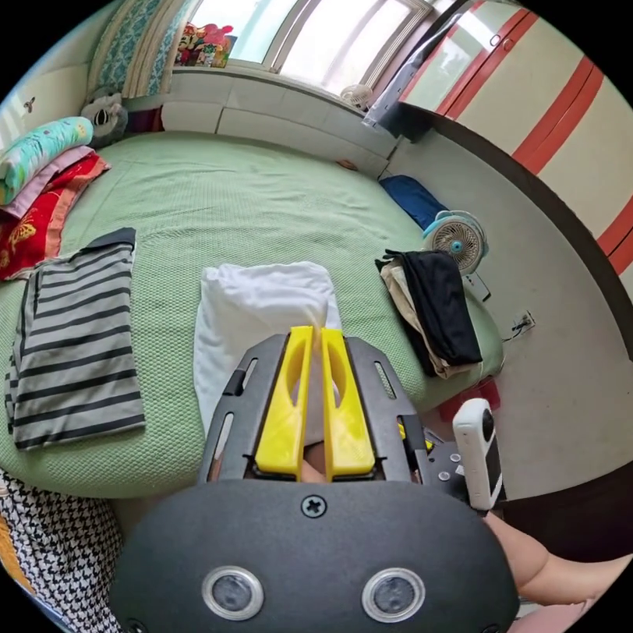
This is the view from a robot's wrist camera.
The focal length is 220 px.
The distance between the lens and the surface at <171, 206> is 23 inches.
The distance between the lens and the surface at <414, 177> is 63 inches.
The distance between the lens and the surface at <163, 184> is 25 inches.
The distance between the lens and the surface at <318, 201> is 38 inches.
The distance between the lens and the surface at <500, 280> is 44 inches.
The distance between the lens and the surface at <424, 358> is 23 inches.
